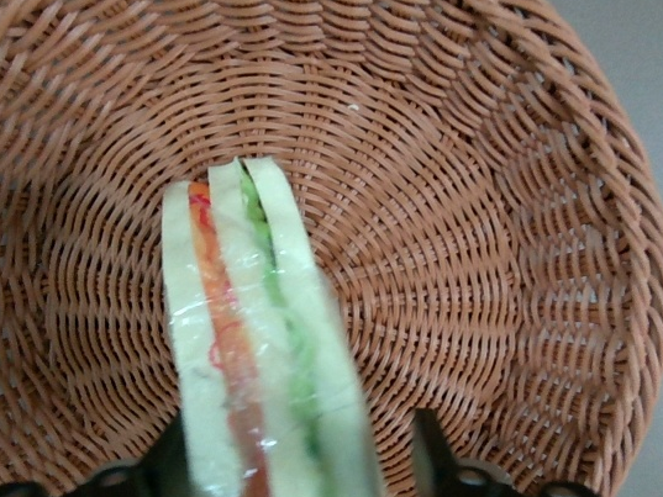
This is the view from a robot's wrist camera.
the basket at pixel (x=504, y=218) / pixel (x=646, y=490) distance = 16.4 cm
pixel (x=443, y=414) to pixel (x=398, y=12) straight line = 16.9 cm
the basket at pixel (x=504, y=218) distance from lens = 20.8 cm
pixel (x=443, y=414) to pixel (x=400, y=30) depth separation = 3.1 cm
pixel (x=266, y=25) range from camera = 19.6 cm
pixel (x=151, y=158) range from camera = 21.1 cm
